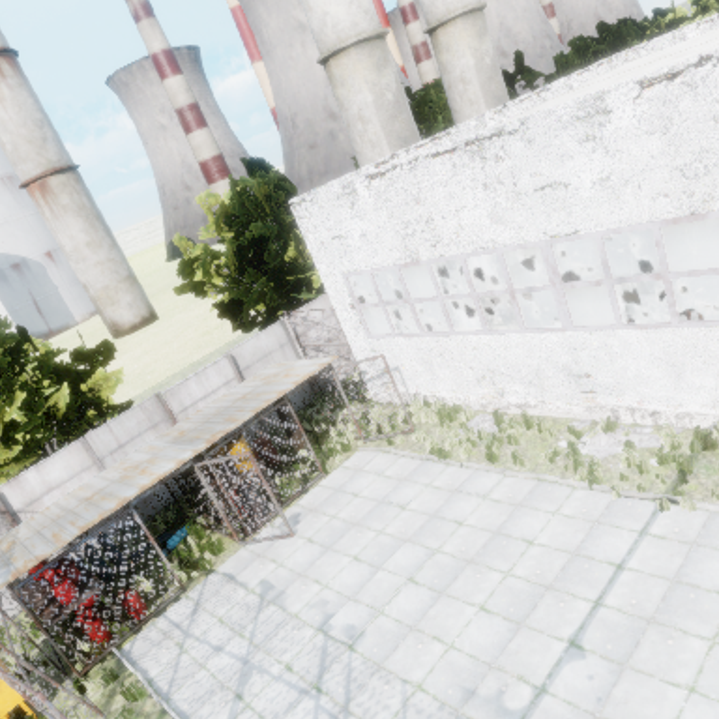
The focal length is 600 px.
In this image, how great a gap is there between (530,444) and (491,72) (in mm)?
19949

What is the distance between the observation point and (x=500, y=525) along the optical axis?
44.7 feet

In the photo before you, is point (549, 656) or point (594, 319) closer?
point (549, 656)

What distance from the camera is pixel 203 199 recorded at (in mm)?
26702

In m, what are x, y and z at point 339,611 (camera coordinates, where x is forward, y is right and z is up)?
(13.07, -0.42, -5.61)

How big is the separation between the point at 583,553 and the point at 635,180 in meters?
7.74

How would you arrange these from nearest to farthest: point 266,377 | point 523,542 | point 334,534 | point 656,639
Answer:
point 656,639
point 523,542
point 334,534
point 266,377

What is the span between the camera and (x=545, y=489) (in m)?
14.2

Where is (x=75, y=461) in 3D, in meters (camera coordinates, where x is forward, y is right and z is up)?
(19.84, -9.20, -3.37)

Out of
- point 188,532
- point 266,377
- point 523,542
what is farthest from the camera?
point 266,377

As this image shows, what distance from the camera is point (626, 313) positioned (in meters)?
19.9

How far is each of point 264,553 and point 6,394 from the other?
1040 centimetres

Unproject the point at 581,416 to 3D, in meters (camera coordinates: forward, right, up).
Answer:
(16.33, 6.19, -1.61)

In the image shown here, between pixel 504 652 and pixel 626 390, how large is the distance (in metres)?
7.60

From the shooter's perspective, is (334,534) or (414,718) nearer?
(414,718)

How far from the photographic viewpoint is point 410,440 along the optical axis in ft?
62.6

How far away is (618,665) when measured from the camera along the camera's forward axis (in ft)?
30.5

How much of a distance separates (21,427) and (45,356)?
2969 millimetres

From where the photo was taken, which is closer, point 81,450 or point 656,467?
point 656,467

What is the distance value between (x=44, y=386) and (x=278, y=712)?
14467 millimetres

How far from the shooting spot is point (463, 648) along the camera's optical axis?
35.6 feet

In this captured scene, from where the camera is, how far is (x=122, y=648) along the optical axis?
15.0 metres

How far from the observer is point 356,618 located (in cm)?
1264
